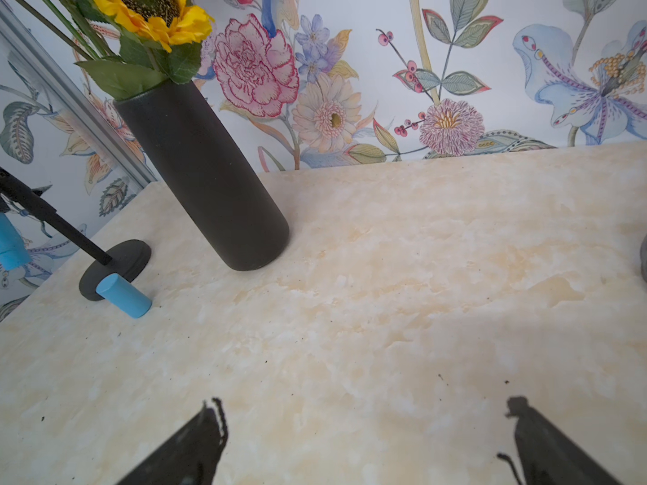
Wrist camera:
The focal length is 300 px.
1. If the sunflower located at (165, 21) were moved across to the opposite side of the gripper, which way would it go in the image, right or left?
right
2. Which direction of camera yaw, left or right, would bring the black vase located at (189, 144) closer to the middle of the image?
left
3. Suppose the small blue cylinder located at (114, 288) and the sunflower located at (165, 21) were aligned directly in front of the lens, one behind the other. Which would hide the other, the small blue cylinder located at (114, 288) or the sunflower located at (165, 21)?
the sunflower
